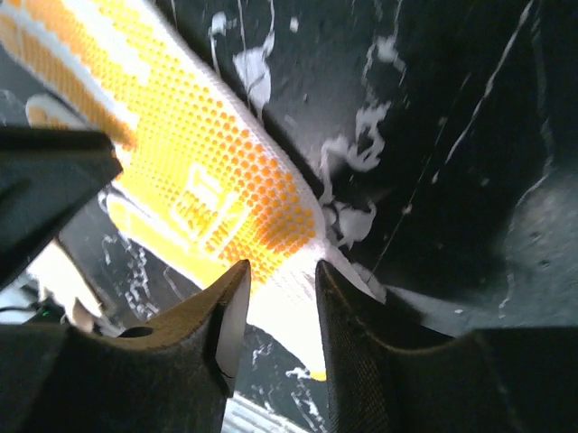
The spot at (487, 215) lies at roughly 0.103m from the camera.
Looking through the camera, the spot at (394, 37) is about 0.090m away.
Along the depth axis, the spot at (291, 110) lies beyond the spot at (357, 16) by 0.026m.
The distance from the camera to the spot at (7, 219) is 0.147m.
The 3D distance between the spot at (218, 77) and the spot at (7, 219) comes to 0.108m.
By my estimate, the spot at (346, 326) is 0.084m from the camera.
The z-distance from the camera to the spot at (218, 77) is 0.126m.
